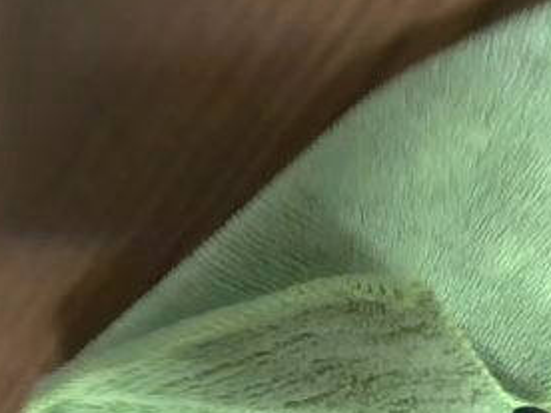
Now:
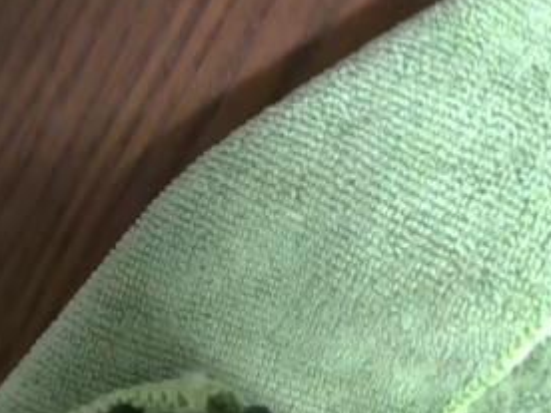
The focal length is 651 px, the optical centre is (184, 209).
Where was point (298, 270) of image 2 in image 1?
[474, 182]
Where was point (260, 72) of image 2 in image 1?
[455, 11]
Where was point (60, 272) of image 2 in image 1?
[251, 167]
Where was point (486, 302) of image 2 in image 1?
out of view
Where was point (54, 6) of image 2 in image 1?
out of view
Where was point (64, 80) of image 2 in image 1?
[274, 2]
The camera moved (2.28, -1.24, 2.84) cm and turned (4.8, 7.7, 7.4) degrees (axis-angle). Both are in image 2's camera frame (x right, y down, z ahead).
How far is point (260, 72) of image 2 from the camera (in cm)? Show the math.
Same point in image 1: (455, 11)
Lens distortion: small
With the camera's turn undone = (455, 11) rotated by (-4.8, -7.7, -7.4) degrees = (330, 51)
Shift in x = 330 − 260 = 70 px
Pixels from centre = 330 − 184 = 146 px
Depth = (focal length × move right − pixels from centre × move ahead) / shift = (651 × 2.28 − 146 × 2.84) / 70 = (1484.28 − 414.64) / 70 = 1069.64 / 70 = 15.3 cm
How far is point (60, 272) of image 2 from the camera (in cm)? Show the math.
Same point in image 1: (251, 167)
Lens distortion: small
With the camera's turn undone = (251, 167) rotated by (-4.8, -7.7, -7.4) degrees = (161, 219)
Shift in x = 161 − 60 = 101 px
Pixels from centre = 161 − 184 = -23 px
Depth = (focal length × move right − pixels from centre × move ahead) / shift = (651 × 2.28 − (-23) × 2.84) / 101 = (1484.28 − (-65.32)) / 101 = 1549.6 / 101 = 15.3 cm
